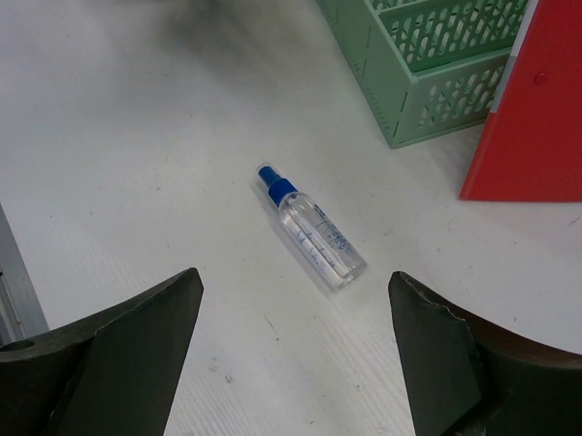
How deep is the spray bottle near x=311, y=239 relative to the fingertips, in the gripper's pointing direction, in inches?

4.9in

